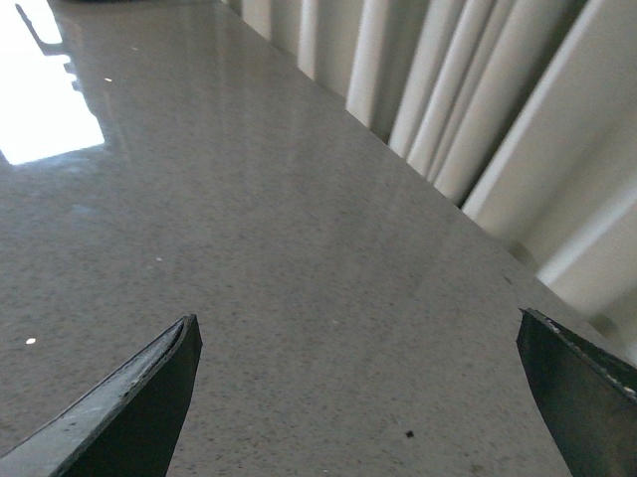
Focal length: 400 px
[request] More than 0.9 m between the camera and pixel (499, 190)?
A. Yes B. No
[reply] B
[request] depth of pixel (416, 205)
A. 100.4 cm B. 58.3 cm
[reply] B
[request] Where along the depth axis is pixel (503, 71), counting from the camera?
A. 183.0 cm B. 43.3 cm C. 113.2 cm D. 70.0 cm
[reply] B
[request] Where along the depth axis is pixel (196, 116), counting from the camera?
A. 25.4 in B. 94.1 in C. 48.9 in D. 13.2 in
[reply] A
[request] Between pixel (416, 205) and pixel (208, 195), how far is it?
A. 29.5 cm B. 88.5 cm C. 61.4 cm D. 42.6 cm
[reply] A
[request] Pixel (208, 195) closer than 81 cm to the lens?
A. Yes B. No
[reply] A
